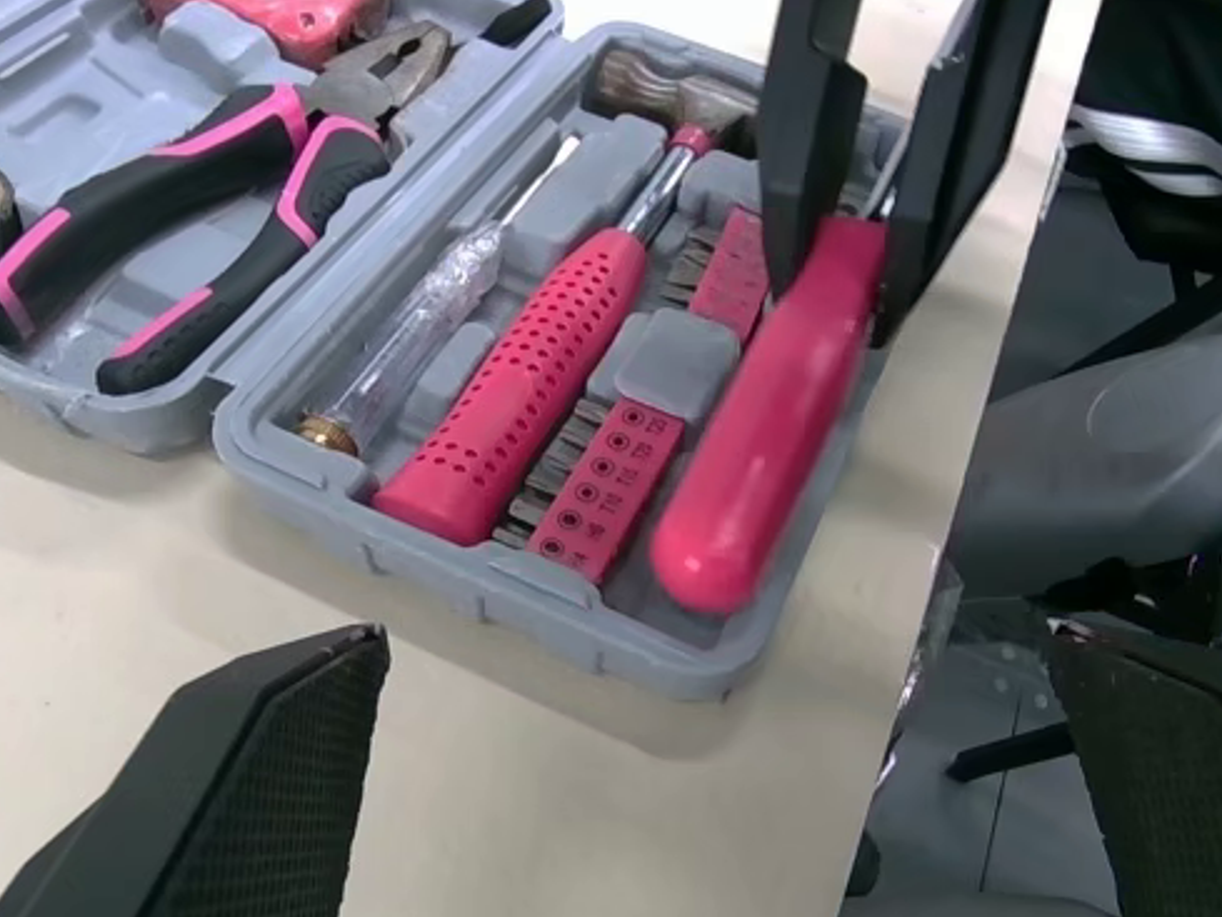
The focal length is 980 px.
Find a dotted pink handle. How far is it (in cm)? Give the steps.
Location: (463, 473)
Opposite edges: (488, 359), (563, 418)
Size in the image = sqrt((563 - 488)^2 + (418 - 359)^2) = 95 px
Physical size: about 2.1 cm
Depth = focal length * physical size / size in the image = 980 * 2.1 / 95 = 21.7 cm
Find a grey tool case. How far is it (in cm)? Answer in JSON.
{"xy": [63, 86], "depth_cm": 26.1}
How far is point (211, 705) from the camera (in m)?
0.073
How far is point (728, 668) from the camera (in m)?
0.179
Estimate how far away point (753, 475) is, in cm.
17.5
